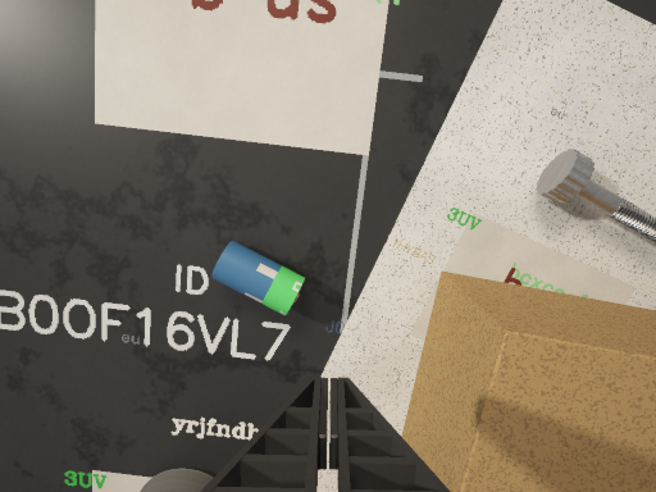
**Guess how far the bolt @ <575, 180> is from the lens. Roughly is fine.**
~204 millimetres

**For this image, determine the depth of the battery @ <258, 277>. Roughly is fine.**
~224 millimetres

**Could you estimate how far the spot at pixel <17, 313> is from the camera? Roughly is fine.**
~259 millimetres

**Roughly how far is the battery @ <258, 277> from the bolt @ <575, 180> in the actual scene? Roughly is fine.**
~180 millimetres

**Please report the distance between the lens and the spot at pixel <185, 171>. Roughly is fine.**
~239 millimetres

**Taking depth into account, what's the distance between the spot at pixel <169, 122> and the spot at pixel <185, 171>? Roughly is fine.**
~30 millimetres

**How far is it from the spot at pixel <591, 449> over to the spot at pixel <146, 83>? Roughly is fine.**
~289 millimetres

